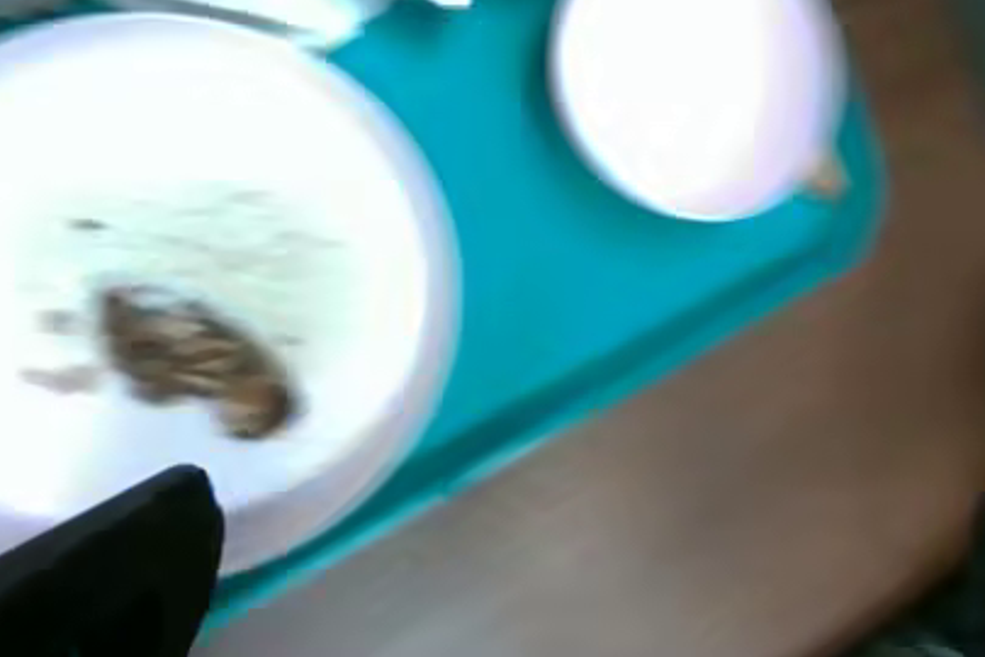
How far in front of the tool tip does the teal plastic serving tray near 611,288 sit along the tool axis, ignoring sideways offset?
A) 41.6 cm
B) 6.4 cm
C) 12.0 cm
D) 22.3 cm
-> D)
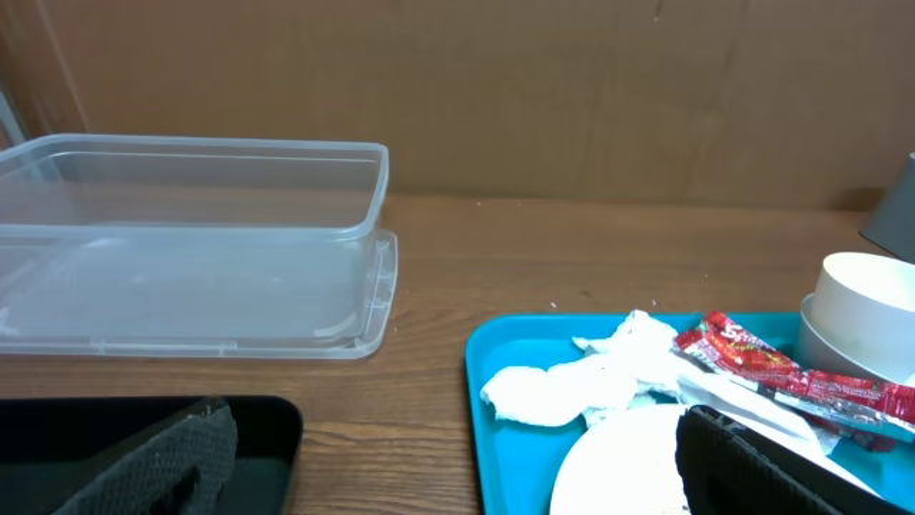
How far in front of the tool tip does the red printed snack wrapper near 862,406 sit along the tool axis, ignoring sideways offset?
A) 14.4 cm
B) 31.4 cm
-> A)
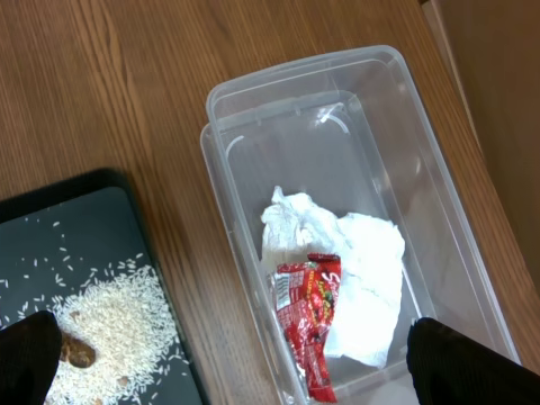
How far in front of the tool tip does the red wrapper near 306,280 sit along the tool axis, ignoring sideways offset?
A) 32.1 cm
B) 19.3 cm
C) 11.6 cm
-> B)
